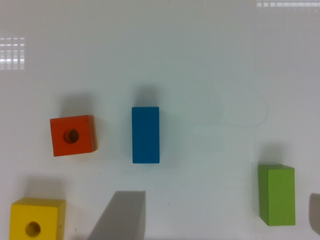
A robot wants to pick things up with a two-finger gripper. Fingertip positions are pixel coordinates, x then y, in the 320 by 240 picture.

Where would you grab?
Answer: [[124, 135], [170, 134]]

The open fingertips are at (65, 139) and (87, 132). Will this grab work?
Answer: No

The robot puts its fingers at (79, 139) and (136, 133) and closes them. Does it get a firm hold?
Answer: No

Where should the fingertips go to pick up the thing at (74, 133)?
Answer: [[48, 138], [105, 131]]

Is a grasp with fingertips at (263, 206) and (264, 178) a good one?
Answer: No

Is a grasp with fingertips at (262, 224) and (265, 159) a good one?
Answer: Yes

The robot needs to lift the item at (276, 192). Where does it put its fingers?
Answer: [[250, 192], [296, 192]]

